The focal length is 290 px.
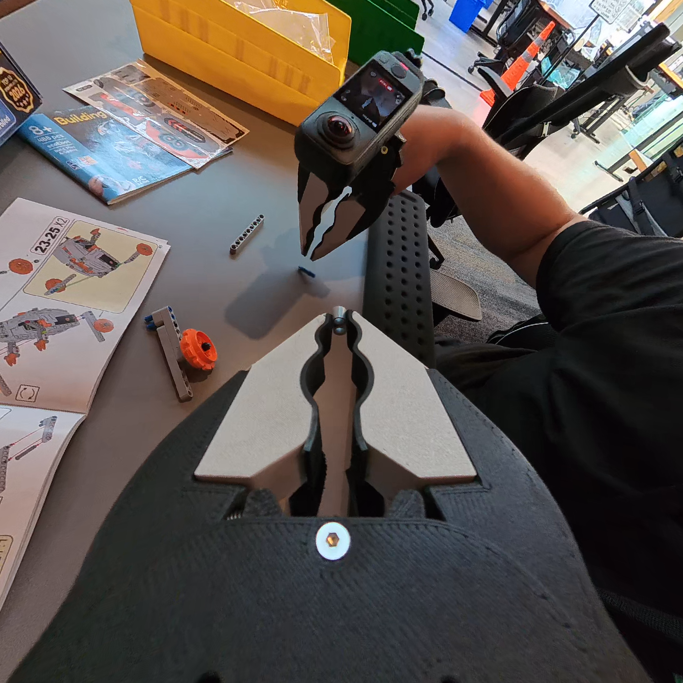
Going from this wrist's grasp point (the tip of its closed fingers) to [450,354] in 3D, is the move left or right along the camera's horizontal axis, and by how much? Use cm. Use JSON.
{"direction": "right", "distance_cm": 16.4}

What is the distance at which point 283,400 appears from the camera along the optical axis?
8.4cm

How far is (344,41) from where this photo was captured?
0.516m

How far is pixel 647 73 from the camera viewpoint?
0.769 m

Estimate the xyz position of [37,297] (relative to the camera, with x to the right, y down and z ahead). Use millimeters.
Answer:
(-251, -36, 236)

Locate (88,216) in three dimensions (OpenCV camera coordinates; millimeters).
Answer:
(-252, -124, 285)

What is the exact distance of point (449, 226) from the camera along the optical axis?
6.266ft

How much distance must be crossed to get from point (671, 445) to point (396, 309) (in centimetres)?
25.7

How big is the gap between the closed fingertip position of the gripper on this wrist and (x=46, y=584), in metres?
0.249

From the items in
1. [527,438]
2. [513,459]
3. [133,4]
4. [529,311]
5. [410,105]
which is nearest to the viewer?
[513,459]

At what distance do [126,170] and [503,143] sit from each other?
0.995 metres

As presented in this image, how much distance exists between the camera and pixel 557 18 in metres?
2.774

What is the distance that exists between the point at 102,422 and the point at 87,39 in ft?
1.687

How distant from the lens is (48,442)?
0.632 feet

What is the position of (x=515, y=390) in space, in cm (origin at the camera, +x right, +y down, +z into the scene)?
(18.1, 5.1, 29.9)

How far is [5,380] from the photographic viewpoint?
0.204 meters

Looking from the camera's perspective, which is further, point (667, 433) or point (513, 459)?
point (667, 433)

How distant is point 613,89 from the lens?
717 mm

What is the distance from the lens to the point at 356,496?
0.845 ft

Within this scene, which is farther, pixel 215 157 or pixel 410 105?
pixel 215 157

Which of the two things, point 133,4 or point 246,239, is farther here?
point 133,4

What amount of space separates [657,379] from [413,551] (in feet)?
0.964

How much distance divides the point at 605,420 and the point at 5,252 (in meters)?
0.517

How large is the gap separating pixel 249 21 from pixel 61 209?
1.089 ft

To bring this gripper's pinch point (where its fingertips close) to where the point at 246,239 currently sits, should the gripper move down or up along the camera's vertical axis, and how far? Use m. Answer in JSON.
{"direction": "up", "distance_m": 0.106}

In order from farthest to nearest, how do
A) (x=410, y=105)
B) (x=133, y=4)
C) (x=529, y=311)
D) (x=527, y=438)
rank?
(x=529, y=311) → (x=133, y=4) → (x=527, y=438) → (x=410, y=105)

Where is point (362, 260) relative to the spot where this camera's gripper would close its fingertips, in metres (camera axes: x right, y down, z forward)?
(0.031, -0.102, 0.257)
